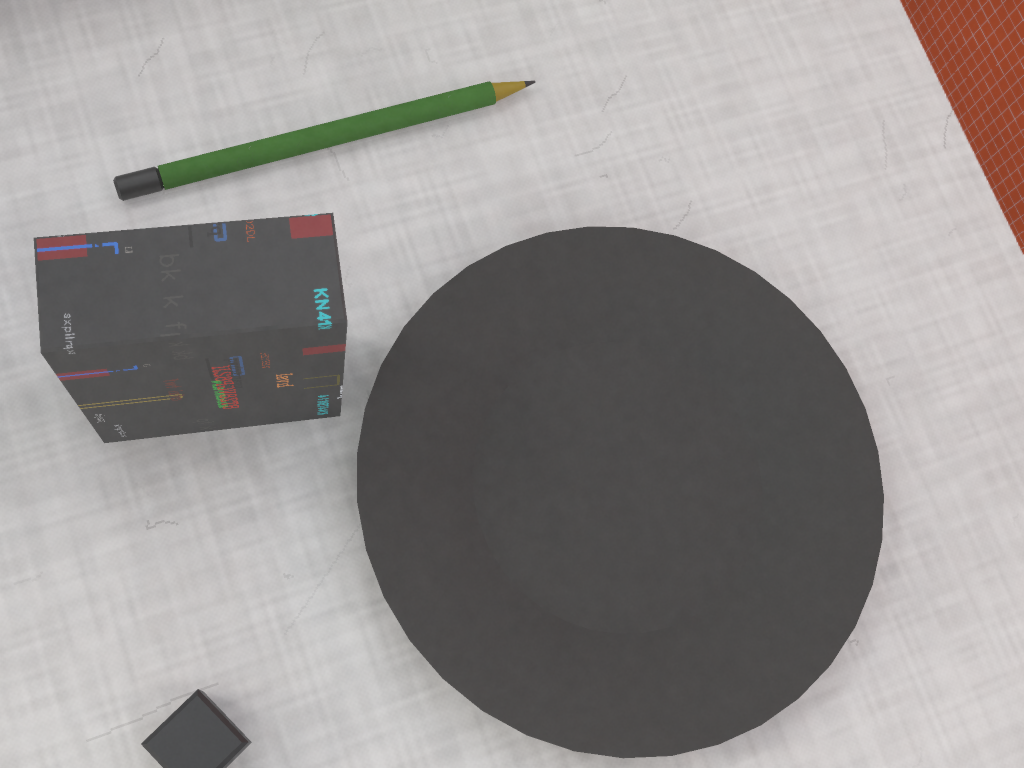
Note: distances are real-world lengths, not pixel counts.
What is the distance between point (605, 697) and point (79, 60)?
27.1 cm

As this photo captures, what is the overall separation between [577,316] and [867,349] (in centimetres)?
10.5

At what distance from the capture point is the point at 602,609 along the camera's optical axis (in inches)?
15.00

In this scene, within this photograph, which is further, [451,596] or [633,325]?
[633,325]

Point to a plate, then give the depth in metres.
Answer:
[620, 492], 0.392 metres

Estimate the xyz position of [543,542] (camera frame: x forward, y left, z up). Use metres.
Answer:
(0.384, -0.010, -0.050)

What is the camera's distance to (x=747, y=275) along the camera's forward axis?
0.409 metres

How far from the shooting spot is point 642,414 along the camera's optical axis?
0.401m

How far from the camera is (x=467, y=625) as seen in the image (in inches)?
14.38

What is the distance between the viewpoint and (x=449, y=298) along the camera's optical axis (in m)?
0.391

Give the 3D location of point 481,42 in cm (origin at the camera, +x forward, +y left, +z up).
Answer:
(43.6, 1.1, 12.2)

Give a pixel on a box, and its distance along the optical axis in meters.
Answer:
(195, 324), 0.295 meters

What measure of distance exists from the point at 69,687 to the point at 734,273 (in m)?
0.245

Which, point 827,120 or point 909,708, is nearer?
point 909,708

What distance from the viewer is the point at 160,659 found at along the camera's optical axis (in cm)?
36.1

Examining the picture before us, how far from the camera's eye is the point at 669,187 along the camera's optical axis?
0.431 meters

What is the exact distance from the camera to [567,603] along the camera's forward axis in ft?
1.246

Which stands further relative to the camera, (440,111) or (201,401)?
(440,111)

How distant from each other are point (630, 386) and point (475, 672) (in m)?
0.107
